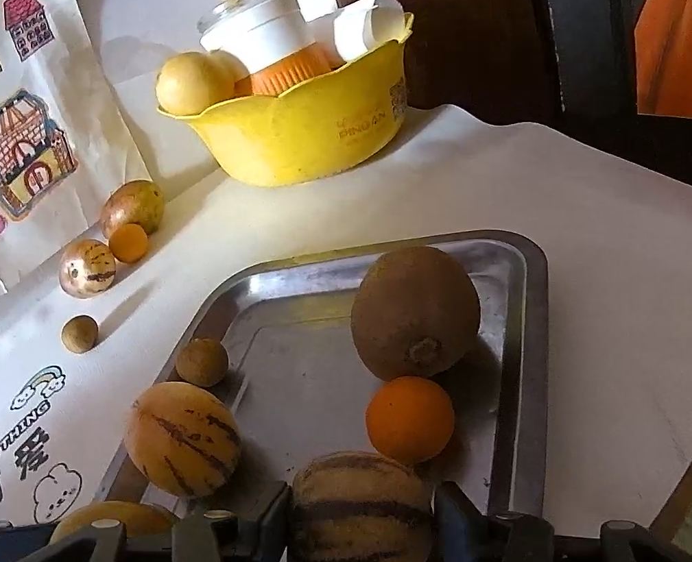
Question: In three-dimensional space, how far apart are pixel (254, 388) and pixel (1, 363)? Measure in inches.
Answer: 11.2

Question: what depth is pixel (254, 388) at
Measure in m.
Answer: 0.253

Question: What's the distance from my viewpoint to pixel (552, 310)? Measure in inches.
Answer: 9.4

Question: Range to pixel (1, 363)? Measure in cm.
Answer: 37.5

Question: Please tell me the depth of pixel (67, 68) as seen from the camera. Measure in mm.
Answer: 385

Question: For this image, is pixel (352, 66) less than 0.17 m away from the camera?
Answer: nope

